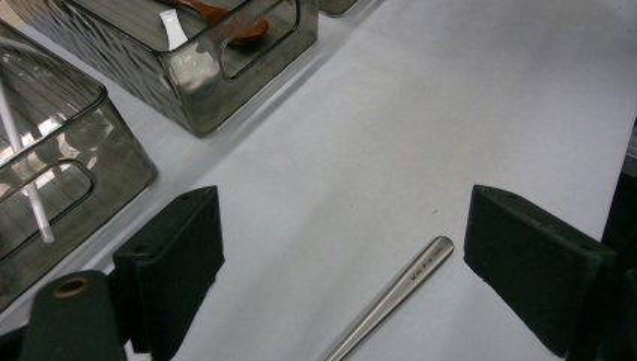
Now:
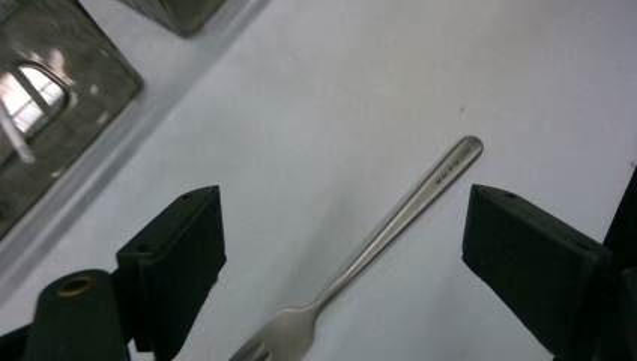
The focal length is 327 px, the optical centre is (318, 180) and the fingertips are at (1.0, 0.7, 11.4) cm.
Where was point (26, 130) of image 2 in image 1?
[51, 212]
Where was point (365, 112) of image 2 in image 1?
[350, 209]
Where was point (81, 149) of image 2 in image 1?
[94, 230]
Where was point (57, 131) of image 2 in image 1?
[77, 214]
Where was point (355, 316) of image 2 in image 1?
out of view
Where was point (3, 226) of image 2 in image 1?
[6, 299]
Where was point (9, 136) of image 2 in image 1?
[37, 217]
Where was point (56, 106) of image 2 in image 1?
[81, 192]
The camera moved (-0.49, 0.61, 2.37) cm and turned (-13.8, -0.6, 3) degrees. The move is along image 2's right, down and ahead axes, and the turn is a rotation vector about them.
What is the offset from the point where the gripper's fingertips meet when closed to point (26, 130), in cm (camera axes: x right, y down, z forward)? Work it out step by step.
In image 1: (51, 212)
Lens distortion: small
Corrected for the turn = (51, 212) rotated by (13.8, 0.6, -3) degrees = (57, 147)
Disparity in x = 57 - 26 = 31 px
Pixels from centre = 57 - 318 = -261 px
Depth = (focal length * move right - pixels from centre * move ahead) / disparity = (327 * (-0.49) - (-261) * 2.37) / 31 = (-160.23 - (-618.57)) / 31 = 458.34 / 31 = 14.8 cm
Right of the camera ~ -13.4 cm
Down from the camera ~ -2.3 cm
Offset = (right, down, depth) - fingertips = (-13.4, -2.3, 14.8) - (1.0, 0.7, 11.4) = (-14.4, -3.0, 3.4) cm
Between the fingers? no
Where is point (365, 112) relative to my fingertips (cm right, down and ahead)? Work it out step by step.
In image 1: (350, 209)
Lens distortion: small
Corrected for the turn = (350, 209) rotated by (13.8, 0.6, -3) degrees = (353, 128)
Disparity in y = 128 - 112 = 16 px
Pixels from centre = 128 - 180 = -52 px
Depth = (focal length * move down - pixels from centre * move ahead) / disparity = (327 * 0.61 - (-52) * 2.37) / 16 = (199.47 - (-123.24)) / 16 = 322.71 / 16 = 20.2 cm
Right of the camera = (x - centre x) * depth / focal length = (365 - 318) * 20.2 / 327 = 2.9 cm
Down from the camera = (y - centre y) * depth / focal length = (112 - 180) * 20.2 / 327 = -4.2 cm
Offset = (right, down, depth) - fingertips = (2.9, -4.2, 20.2) - (1.0, 0.7, 11.4) = (1.9, -4.9, 8.8) cm
Between the fingers? no
